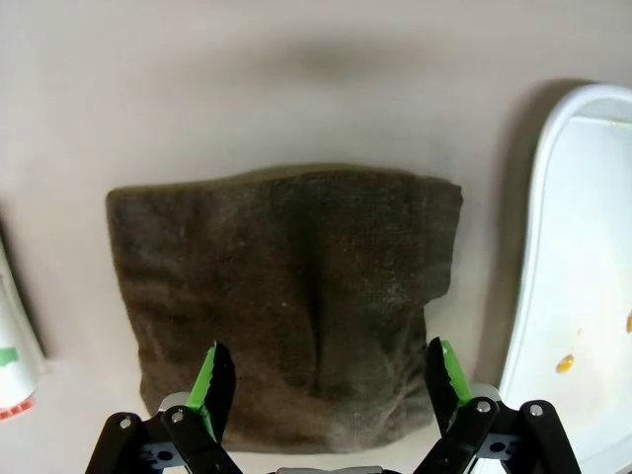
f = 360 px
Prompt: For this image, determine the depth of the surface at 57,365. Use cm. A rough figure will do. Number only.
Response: 19

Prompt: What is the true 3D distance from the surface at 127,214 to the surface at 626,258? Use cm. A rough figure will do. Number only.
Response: 28

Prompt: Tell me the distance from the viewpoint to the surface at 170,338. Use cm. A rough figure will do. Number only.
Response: 16

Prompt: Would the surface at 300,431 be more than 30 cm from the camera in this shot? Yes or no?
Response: no

